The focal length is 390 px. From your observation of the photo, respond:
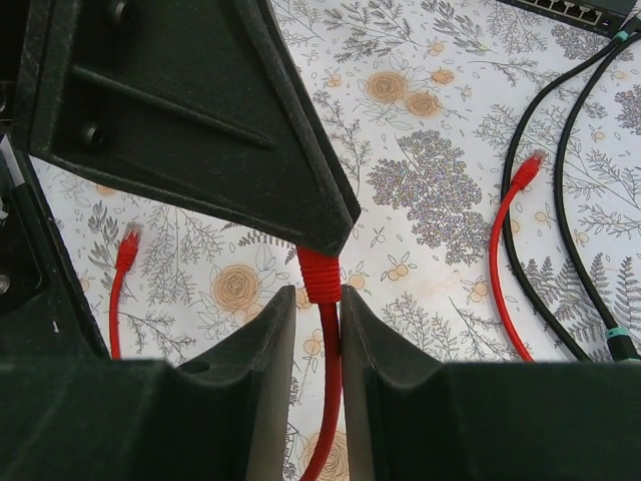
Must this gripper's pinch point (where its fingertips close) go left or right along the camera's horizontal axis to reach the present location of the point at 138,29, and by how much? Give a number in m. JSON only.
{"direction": "left", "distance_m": 0.042}

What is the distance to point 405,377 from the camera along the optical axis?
0.069 metres

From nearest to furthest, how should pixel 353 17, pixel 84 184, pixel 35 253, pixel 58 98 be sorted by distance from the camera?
pixel 58 98, pixel 35 253, pixel 84 184, pixel 353 17

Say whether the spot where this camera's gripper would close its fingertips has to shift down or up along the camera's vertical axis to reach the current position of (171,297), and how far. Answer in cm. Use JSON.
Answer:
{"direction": "down", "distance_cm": 2.4}

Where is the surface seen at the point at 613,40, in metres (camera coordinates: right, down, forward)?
(0.272, -0.190, 0.362)

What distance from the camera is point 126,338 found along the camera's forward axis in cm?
31.8

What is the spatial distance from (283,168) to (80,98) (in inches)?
1.99

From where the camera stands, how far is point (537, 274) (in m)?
0.296

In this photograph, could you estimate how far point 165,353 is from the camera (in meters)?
0.309

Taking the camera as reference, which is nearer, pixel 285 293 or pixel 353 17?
pixel 285 293

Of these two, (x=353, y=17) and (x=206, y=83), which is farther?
(x=353, y=17)

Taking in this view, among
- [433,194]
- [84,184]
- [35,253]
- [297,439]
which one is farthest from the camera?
[84,184]

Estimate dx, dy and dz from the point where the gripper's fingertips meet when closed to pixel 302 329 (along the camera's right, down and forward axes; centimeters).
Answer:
(-1.2, 4.6, 15.4)

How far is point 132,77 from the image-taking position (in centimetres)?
9.7

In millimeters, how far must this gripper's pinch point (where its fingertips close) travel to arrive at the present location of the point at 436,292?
177

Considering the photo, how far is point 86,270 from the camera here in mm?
346

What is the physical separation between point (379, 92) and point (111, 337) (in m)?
0.323

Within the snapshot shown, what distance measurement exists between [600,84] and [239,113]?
388 millimetres

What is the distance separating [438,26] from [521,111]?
13.2 centimetres

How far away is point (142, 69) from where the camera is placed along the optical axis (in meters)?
0.097

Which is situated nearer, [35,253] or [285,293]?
[285,293]

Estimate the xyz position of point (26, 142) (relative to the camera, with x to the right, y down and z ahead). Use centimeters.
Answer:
(-6.8, -2.3, 8.9)

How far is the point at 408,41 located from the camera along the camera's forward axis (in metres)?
0.400

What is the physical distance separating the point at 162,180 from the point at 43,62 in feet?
0.115

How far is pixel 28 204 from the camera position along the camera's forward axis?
38.1 centimetres

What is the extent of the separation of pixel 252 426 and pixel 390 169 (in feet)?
1.008

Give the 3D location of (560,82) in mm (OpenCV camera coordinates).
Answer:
(218, -148, 354)
